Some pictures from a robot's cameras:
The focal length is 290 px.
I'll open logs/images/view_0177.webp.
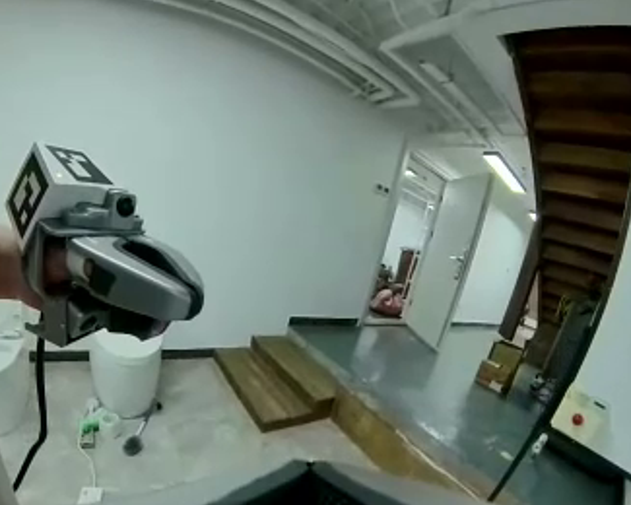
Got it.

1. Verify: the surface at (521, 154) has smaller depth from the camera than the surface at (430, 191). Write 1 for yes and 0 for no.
1
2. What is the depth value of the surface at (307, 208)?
2.49 m.
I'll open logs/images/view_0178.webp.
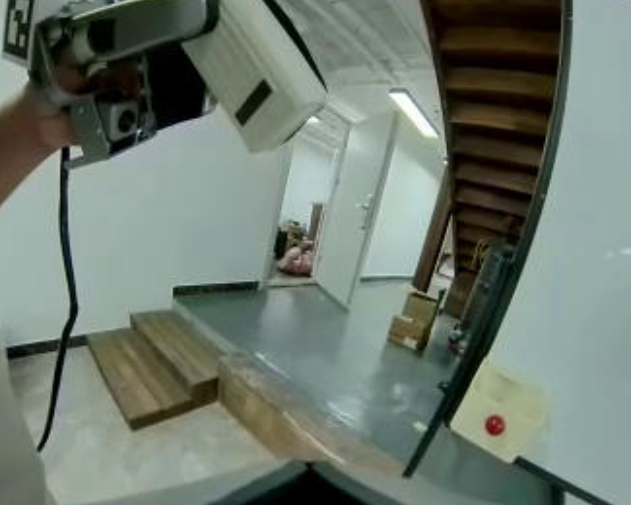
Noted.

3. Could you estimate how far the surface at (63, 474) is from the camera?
0.72 m.
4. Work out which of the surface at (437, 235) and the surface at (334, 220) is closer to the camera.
The surface at (437, 235).
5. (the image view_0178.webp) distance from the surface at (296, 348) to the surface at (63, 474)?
1.41 m.
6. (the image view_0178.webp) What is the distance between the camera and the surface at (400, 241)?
4.64 m.
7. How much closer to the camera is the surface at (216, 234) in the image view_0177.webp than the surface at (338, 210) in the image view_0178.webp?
1.17 m.
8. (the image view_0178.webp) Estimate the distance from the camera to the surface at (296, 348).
1.78 m.
